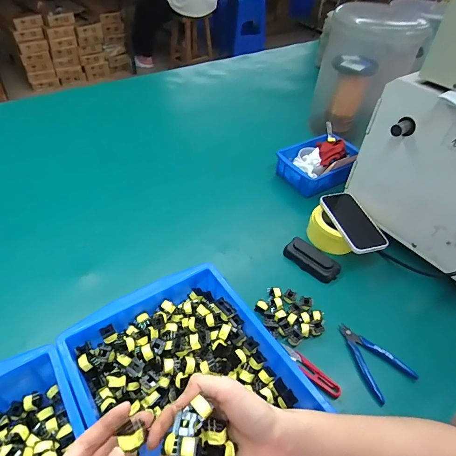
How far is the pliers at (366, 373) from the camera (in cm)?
51.9
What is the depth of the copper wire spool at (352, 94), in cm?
91.4
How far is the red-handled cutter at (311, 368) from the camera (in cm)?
49.7
